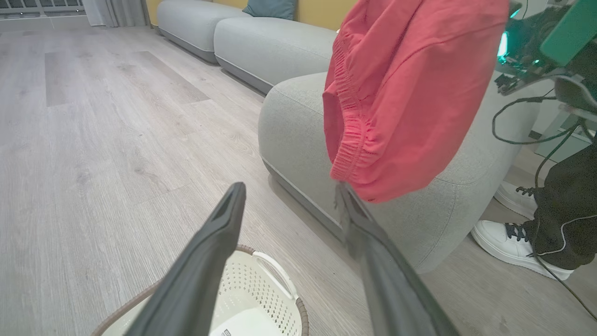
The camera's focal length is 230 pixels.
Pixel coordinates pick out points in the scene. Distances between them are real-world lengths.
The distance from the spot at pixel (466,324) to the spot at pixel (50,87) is 207 cm.
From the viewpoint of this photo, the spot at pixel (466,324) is 50 cm away.
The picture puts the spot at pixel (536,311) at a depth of 54 cm.
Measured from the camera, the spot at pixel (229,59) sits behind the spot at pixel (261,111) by 86 cm.
